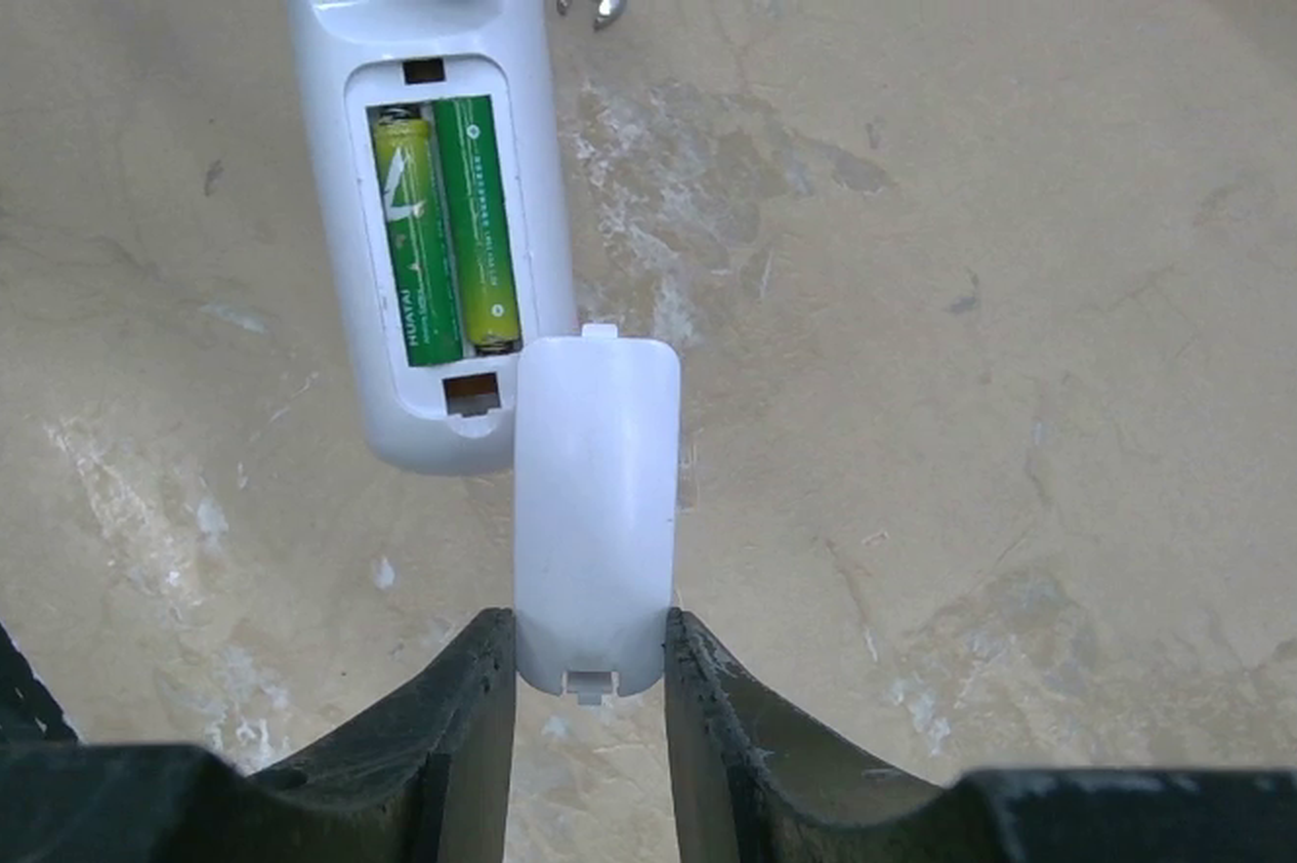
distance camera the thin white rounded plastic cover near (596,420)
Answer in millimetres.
140 mm
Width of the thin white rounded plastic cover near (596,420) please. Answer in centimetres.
2.7 cm
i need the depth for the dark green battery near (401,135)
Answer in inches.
5.7 in
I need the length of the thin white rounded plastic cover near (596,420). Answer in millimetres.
64 mm
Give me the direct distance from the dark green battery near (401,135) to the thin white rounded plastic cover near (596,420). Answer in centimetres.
5.9 cm
